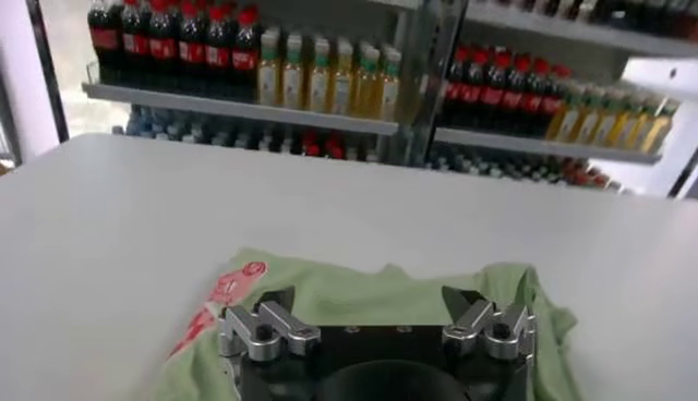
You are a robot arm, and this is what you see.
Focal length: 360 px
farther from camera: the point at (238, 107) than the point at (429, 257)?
yes
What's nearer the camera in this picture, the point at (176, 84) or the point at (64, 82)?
point at (176, 84)
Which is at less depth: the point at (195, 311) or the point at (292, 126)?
point at (195, 311)
